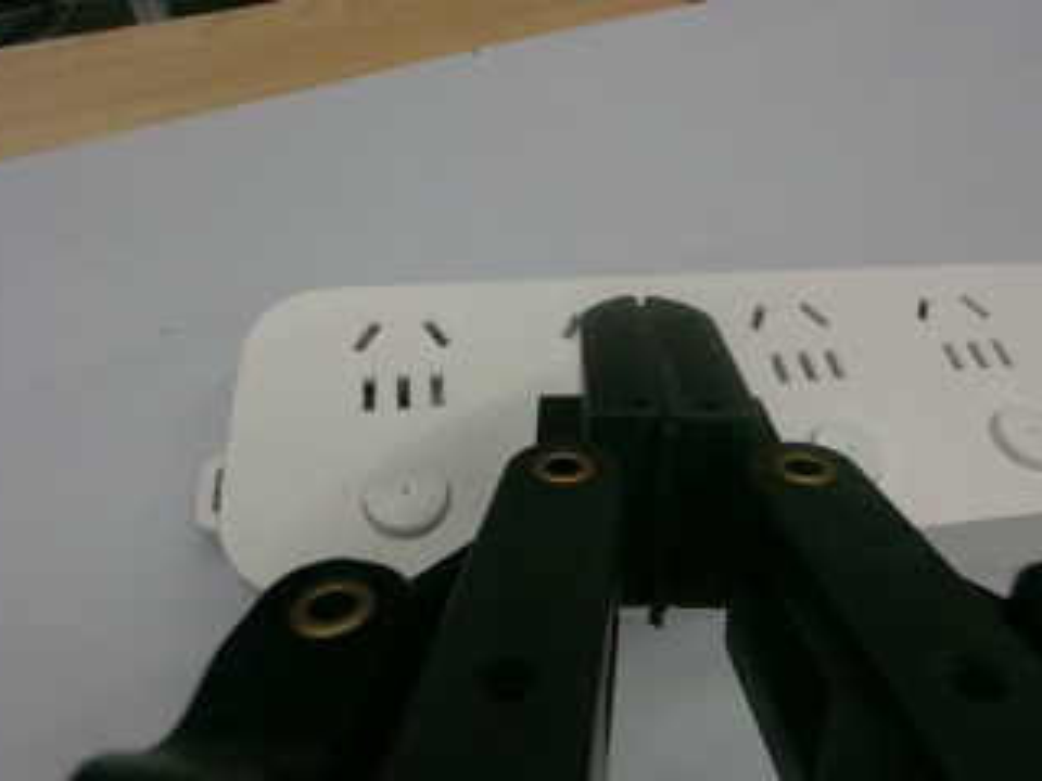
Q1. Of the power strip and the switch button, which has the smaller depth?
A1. The switch button is closer.

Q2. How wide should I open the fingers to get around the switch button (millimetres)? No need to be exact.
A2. About 14 mm across.

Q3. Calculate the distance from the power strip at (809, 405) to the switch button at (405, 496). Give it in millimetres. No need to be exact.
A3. They're about 83 mm apart.

